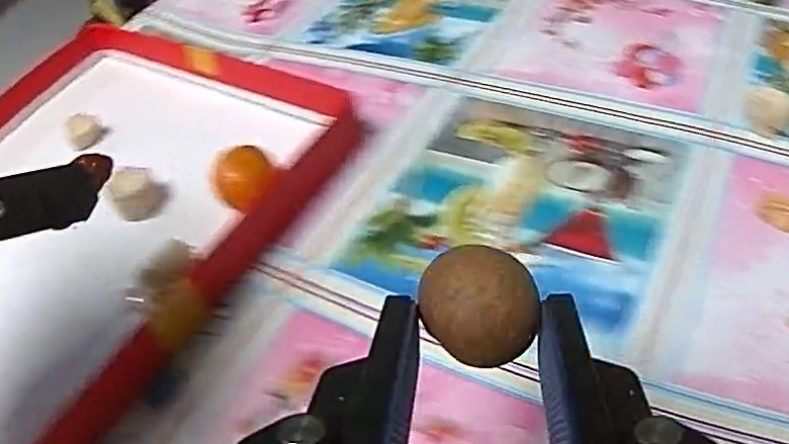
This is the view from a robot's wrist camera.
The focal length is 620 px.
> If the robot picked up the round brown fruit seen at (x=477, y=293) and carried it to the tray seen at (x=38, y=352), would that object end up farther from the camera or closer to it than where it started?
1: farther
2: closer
1
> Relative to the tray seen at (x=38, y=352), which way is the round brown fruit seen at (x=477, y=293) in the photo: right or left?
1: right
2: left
1
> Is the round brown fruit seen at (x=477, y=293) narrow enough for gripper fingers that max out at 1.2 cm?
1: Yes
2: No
2
